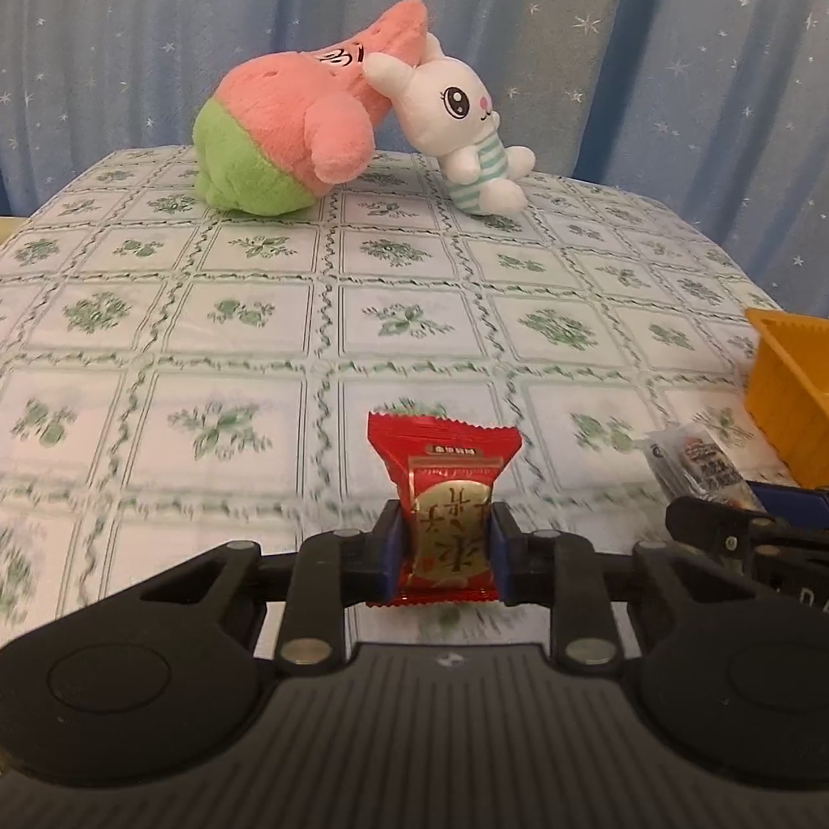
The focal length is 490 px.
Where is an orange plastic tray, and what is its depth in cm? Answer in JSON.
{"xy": [822, 432], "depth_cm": 22.6}
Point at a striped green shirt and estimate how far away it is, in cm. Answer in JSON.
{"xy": [489, 150], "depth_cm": 39.5}
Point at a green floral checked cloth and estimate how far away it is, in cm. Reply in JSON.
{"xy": [163, 377], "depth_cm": 22.0}
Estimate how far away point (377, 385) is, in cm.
24.9
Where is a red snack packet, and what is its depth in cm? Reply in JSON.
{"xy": [442, 465], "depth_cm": 13.8}
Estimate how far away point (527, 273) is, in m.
0.36
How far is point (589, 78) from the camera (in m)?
0.51
